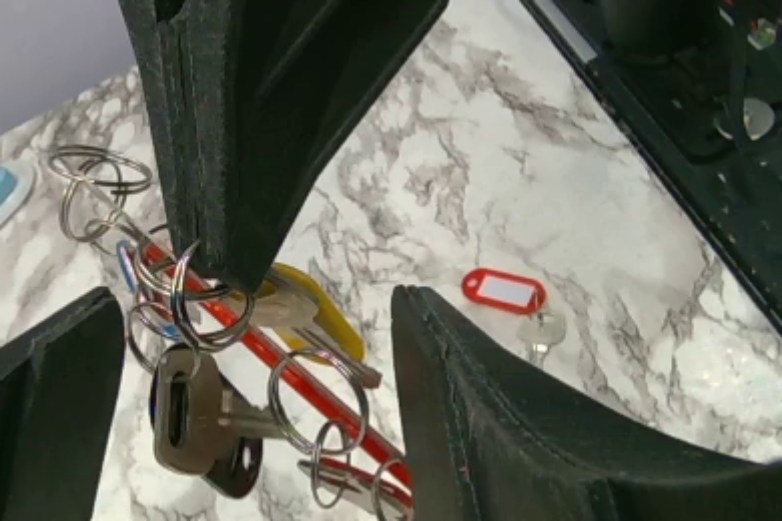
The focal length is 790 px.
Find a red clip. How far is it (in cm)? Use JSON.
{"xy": [516, 293], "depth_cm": 43.8}
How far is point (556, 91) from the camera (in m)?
0.51
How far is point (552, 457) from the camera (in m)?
0.07
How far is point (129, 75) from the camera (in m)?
0.72
